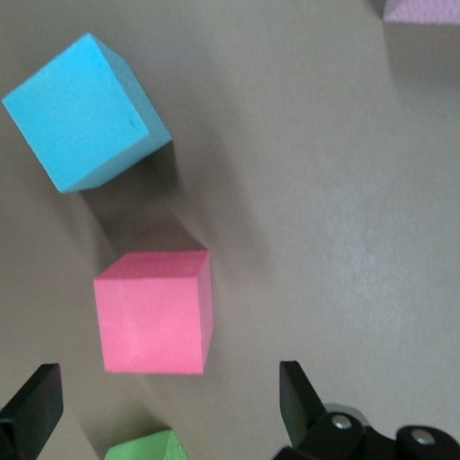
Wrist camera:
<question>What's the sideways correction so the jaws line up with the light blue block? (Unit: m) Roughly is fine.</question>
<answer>left: 0.05 m</answer>
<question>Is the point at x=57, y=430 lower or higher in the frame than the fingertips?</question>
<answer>lower</answer>
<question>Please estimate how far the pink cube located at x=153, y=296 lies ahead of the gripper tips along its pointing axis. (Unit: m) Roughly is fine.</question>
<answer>0.04 m</answer>
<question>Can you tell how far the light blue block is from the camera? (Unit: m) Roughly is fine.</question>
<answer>0.19 m</answer>
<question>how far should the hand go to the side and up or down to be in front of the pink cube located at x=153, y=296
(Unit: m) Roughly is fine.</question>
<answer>left: 0.01 m, up: 0.02 m</answer>
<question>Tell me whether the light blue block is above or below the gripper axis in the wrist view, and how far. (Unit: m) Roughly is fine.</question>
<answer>up: 0.12 m</answer>
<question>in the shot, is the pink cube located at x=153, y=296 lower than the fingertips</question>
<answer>no</answer>
